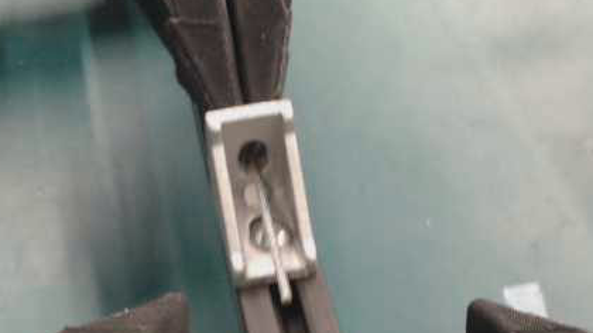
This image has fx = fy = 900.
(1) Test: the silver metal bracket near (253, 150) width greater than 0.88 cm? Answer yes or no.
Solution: Yes.
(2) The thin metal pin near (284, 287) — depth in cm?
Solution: 19.4
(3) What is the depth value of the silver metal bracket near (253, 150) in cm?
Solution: 19.9
